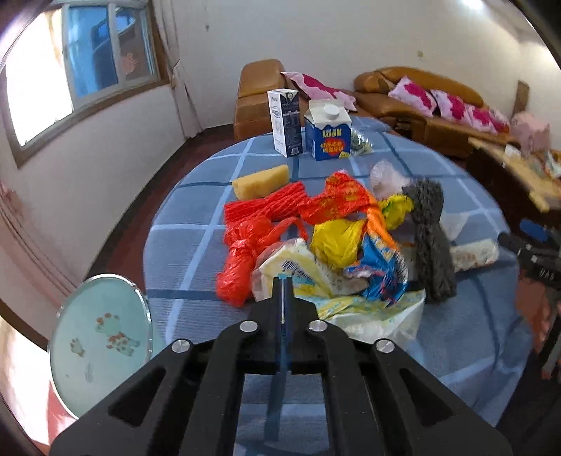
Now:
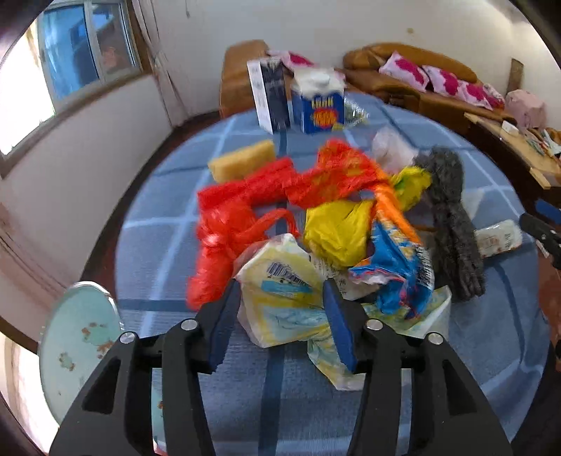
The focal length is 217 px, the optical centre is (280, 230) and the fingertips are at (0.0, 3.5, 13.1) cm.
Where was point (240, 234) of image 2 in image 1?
[261, 239]
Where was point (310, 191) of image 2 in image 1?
[317, 211]
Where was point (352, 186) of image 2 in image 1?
[350, 208]
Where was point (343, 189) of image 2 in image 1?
[343, 211]
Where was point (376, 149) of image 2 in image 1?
[372, 179]
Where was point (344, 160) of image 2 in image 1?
[345, 188]
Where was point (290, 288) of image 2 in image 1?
[299, 280]
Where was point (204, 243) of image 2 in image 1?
[234, 245]
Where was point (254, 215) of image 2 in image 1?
[273, 225]
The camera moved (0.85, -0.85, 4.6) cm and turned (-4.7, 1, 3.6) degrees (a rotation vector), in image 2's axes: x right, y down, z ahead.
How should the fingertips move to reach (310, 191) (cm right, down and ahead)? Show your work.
In image 1: (317, 211)
Lens distortion: small
Without the rotation = (317, 211) rotated by (4.7, -1, -3.6) degrees = (312, 191)
Disparity in x = 312 − 310 = 2 px, too small to triangulate
Depth by eye ≈ 14.5 cm
Right of the camera = (x − centre x) × depth / focal length = (310 − 280) × 14.5 / 217 = 2.0 cm
Down from the camera = (y − centre y) × depth / focal length = (191 − 230) × 14.5 / 217 = -2.6 cm
From the fingertips = (right, down, depth) − fingertips = (2.0, -2.6, 14.5) − (0.0, 3.5, 13.1) = (2.0, -6.1, 1.4) cm
Is that point where the fingertips would close? no
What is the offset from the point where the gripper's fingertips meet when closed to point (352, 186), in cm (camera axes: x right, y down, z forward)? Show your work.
In image 1: (350, 208)
Lens distortion: small
Without the rotation = (350, 208) rotated by (4.7, -1, -3.6) degrees = (345, 186)
Disparity in x = 345 − 352 = -7 px, too small to triangulate
Depth by eye ≈ 13.6 cm
Right of the camera ≈ 4.7 cm
Down from the camera ≈ -2.9 cm
From the fingertips = (right, down, depth) − fingertips = (4.7, -2.9, 13.6) − (0.0, 3.5, 13.1) = (4.7, -6.4, 0.5) cm
Is that point where the fingertips would close? no
